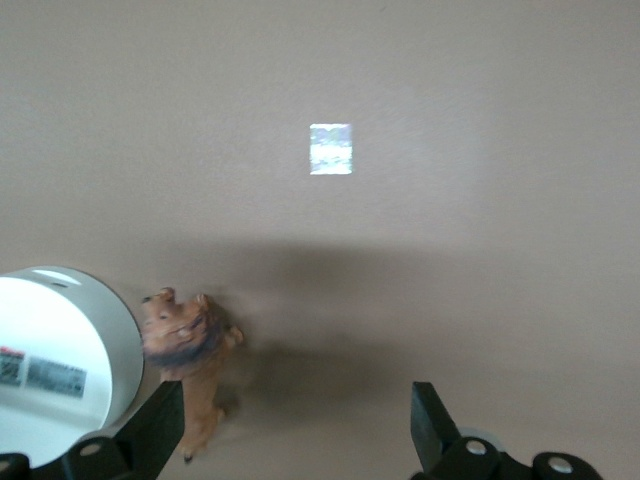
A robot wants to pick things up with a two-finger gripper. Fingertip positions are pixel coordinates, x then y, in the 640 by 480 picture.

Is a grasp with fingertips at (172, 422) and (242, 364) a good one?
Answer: No

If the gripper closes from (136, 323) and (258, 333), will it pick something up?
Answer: Yes

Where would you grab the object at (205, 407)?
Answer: [[137, 354], [254, 372]]

